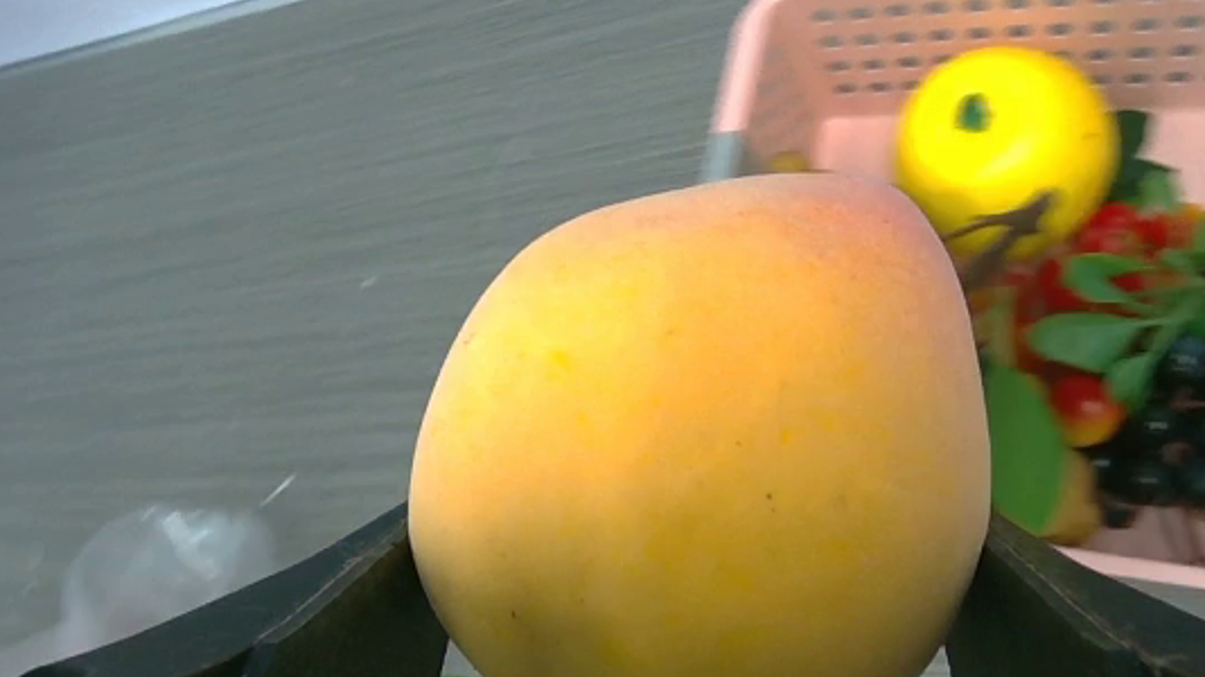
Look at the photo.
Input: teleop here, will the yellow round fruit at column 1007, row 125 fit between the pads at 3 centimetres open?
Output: no
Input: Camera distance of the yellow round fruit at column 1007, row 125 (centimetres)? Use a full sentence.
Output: In this image, the depth of the yellow round fruit at column 1007, row 125 is roughly 30.8 centimetres.
